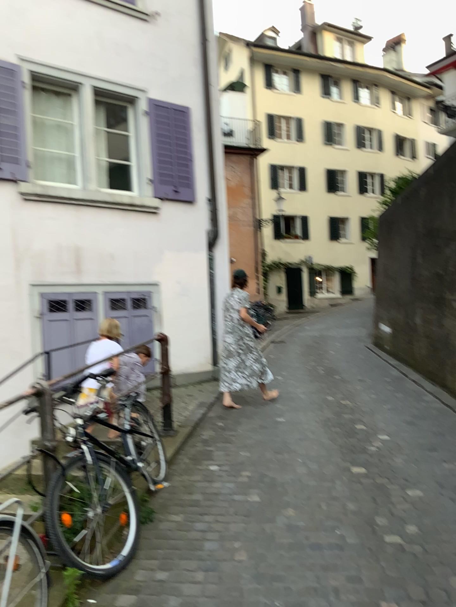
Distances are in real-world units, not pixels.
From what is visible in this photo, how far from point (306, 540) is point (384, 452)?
1566 millimetres

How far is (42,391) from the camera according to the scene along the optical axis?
9.06 feet

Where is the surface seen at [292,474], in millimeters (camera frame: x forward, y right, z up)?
(3803, 477, -1303)

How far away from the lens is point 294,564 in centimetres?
264

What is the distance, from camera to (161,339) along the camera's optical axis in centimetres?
480

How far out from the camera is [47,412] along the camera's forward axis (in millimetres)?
2729

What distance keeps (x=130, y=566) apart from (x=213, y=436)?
6.83ft

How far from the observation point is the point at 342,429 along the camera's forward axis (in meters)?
4.78

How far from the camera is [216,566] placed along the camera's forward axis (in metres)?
2.64

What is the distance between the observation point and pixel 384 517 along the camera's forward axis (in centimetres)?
312

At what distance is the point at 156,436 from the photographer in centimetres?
394

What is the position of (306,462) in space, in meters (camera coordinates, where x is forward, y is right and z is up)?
(4.03, 0.62, -1.29)

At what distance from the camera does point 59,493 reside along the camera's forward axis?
2859 mm

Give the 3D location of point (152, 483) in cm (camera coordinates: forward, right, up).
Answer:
(362, -55, -131)

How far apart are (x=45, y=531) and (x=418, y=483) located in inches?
99.7
